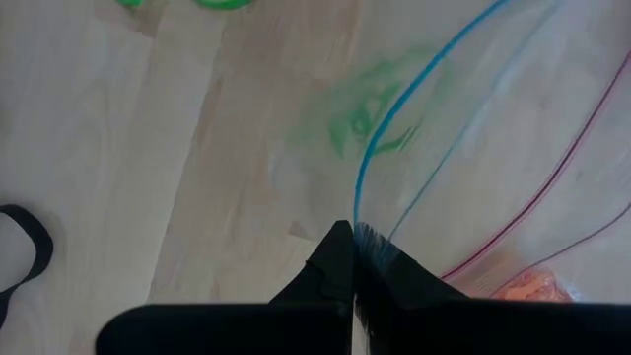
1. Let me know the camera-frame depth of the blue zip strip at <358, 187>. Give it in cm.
roughly 24.8 cm
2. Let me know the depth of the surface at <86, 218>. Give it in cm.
roughly 22.4 cm
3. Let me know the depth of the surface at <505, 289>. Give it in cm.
roughly 27.3 cm
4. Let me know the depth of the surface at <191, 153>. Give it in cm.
roughly 23.0 cm
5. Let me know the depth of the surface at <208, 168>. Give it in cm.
roughly 23.2 cm
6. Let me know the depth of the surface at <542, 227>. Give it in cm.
roughly 27.2 cm
